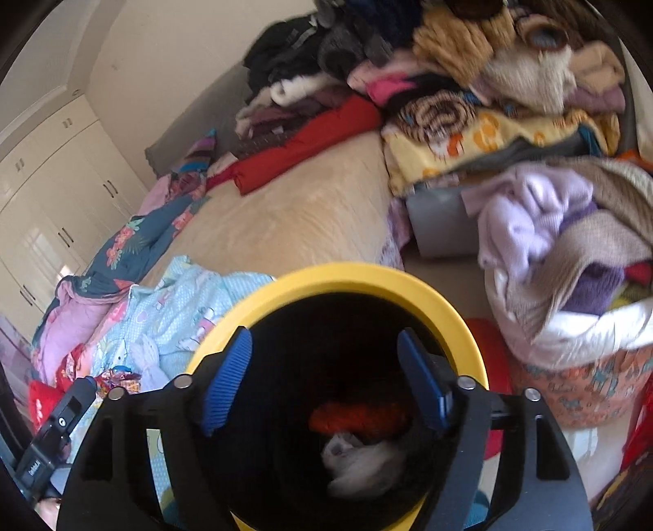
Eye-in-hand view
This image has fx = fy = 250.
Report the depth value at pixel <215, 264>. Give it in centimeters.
48.7
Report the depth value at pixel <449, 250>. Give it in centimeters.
68.0
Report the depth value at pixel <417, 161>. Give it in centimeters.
58.4
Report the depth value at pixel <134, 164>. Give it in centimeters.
218.3
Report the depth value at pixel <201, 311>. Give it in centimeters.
34.6
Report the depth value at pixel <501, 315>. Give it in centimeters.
27.8
